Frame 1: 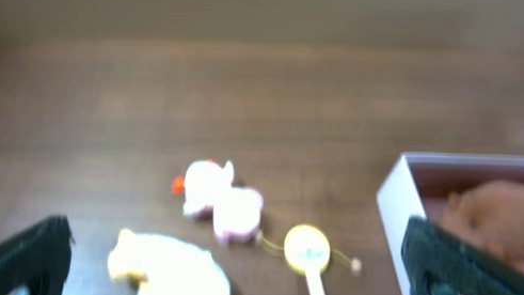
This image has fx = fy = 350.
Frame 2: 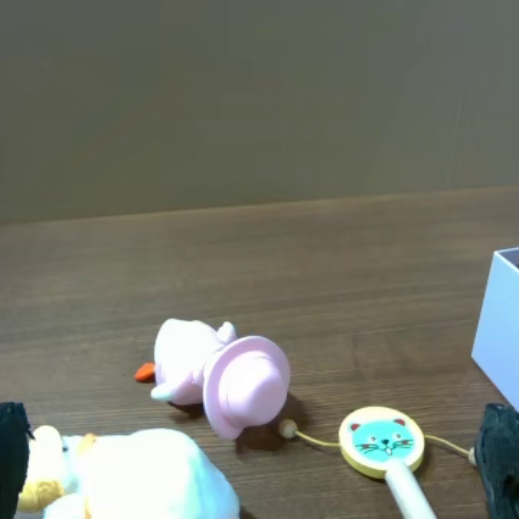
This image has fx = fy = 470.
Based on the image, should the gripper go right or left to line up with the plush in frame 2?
left
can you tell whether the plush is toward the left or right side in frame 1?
right
